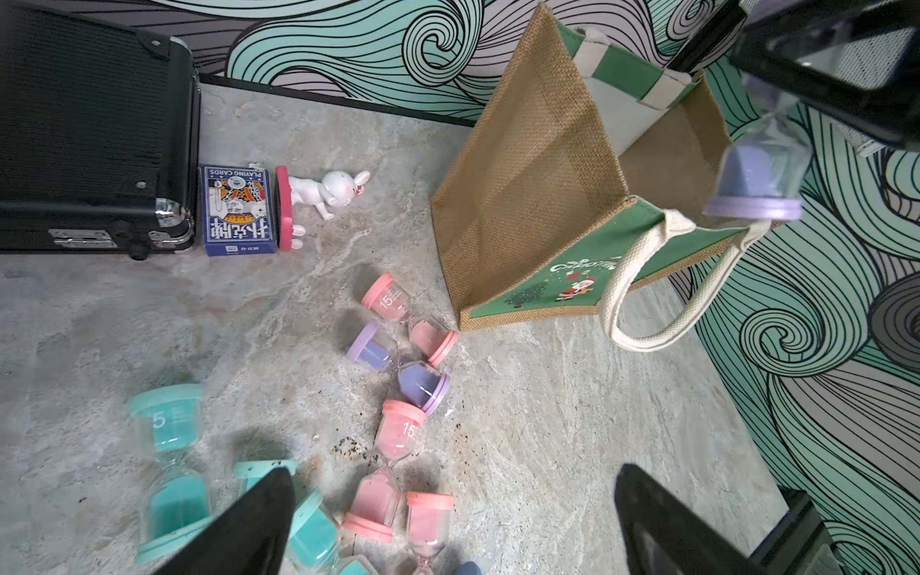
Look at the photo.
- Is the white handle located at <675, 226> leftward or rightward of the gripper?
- The answer is right.
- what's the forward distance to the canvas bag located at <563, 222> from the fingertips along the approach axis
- I'd say 19 cm.
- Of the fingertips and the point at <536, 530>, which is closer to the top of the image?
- The fingertips are closer to the top edge than the point at <536, 530>.
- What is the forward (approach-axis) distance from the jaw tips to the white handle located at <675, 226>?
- Approx. 16 cm.
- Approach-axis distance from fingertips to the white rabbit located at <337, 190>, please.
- About 31 cm, forward only.
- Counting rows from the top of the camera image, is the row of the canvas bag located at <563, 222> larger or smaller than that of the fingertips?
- The row number is smaller for the canvas bag located at <563, 222>.
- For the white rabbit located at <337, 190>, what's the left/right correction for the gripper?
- 13 cm left, approximately.
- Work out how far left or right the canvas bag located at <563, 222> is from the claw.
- Around 9 cm right.
